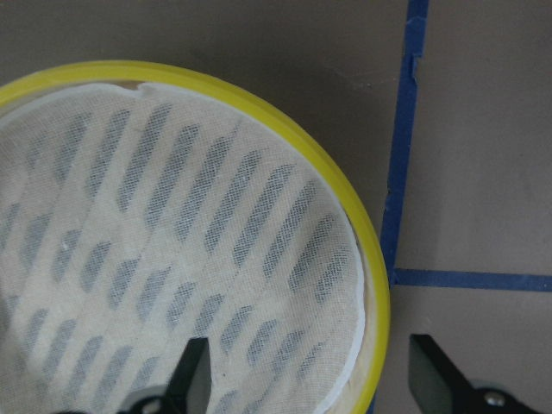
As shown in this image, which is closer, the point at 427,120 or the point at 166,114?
the point at 166,114

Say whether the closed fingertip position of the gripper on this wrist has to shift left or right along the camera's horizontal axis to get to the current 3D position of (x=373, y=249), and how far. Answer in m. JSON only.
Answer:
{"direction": "right", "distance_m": 0.030}

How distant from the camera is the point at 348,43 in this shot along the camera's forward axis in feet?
0.655

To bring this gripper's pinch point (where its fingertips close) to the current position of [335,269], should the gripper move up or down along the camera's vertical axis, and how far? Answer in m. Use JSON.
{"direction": "up", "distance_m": 0.027}

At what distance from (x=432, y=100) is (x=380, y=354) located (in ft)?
0.425

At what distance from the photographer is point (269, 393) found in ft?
0.722

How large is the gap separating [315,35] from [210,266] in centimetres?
12.8

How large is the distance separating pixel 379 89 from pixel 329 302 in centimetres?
11.2

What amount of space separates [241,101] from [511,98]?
0.142 metres

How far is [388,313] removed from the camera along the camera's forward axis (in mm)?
189

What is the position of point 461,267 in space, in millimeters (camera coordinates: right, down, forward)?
(105, 35, 228)

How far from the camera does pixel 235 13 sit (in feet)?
0.646

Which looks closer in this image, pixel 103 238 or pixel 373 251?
pixel 373 251

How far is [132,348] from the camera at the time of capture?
0.217m

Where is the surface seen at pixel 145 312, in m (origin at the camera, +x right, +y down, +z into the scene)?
(-0.070, 0.056, 0.213)

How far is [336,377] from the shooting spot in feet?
0.686

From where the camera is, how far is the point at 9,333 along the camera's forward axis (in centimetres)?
21.2

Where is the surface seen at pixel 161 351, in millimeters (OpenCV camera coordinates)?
(-63, 78, 217)

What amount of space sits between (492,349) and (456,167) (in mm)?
115

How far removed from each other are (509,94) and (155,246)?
19.7 cm

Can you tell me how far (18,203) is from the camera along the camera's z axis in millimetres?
196

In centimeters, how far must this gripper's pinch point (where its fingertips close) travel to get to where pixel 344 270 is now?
5.0

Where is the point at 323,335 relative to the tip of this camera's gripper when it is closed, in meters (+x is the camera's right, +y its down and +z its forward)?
(0.012, 0.009, 0.049)

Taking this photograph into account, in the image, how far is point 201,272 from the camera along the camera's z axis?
20.7 cm
